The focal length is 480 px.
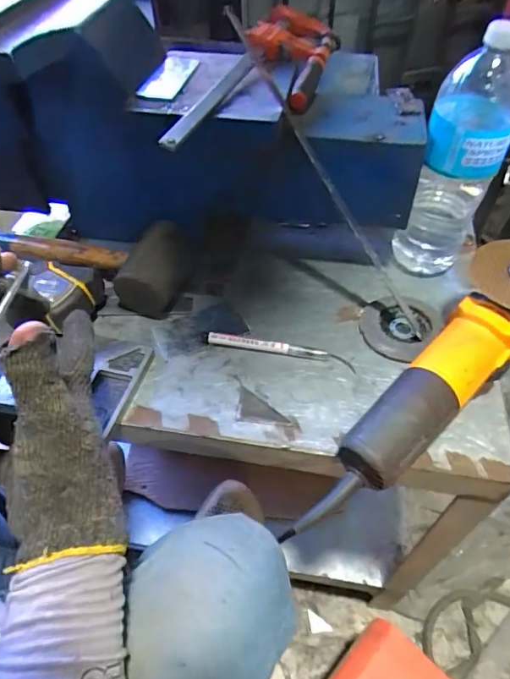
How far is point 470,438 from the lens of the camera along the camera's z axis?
437mm

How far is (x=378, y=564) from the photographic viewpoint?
74.0 centimetres

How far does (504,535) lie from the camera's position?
854 millimetres

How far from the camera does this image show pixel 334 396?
0.470 meters

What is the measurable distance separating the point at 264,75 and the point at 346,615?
2.698 ft

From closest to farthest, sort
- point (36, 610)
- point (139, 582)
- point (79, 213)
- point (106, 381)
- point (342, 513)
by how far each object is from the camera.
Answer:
point (36, 610)
point (139, 582)
point (106, 381)
point (79, 213)
point (342, 513)

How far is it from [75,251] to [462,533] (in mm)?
535

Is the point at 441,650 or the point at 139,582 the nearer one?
the point at 139,582

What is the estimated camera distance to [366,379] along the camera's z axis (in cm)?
48.1

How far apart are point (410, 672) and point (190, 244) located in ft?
1.926

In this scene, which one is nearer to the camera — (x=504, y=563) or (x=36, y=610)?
(x=36, y=610)

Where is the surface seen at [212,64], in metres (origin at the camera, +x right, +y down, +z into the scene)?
(-0.045, -0.295, 0.518)

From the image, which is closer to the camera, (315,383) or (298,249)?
(315,383)

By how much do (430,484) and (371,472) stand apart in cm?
9.9

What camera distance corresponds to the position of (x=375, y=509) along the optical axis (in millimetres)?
779

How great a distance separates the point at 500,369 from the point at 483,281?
9.1 centimetres

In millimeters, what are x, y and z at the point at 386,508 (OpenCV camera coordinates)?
(218, 279, 781)

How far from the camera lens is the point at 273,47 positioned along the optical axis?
1.723 ft

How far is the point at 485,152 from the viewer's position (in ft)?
1.483

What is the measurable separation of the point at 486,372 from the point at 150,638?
342 mm

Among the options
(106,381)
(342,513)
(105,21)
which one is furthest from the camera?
(342,513)

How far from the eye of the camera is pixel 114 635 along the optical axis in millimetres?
262

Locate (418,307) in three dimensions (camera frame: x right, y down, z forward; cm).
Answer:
(18.2, -3.6, 52.9)
